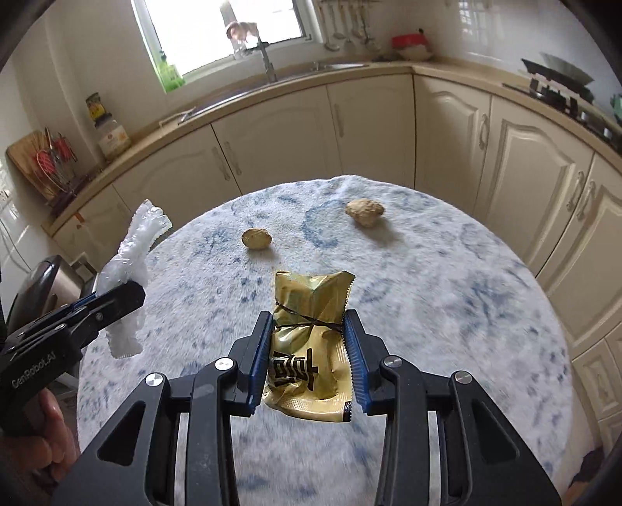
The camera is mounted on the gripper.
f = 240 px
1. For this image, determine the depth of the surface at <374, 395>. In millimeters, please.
approximately 63 mm
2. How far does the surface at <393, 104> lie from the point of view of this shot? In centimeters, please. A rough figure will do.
approximately 77 cm
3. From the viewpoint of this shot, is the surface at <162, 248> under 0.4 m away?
yes
